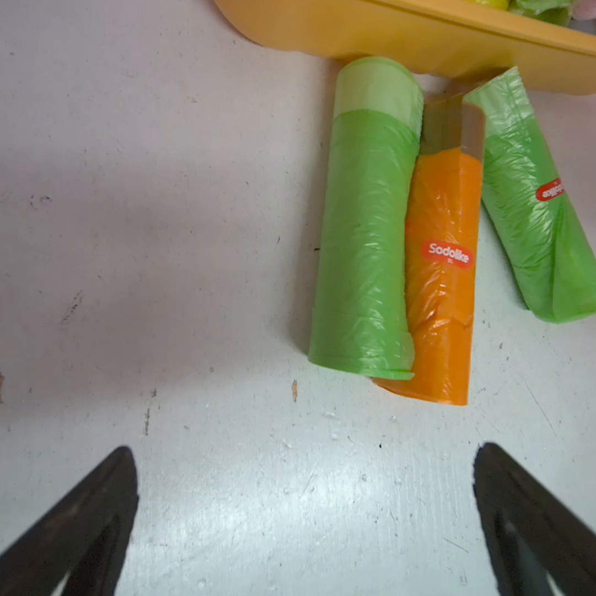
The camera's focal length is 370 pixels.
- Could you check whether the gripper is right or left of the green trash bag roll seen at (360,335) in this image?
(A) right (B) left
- (B)
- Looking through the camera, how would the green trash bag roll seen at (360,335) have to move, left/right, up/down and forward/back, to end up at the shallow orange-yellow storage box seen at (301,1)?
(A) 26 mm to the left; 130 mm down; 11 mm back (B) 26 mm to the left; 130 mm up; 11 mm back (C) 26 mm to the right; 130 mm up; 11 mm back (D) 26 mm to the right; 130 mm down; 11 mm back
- (B)
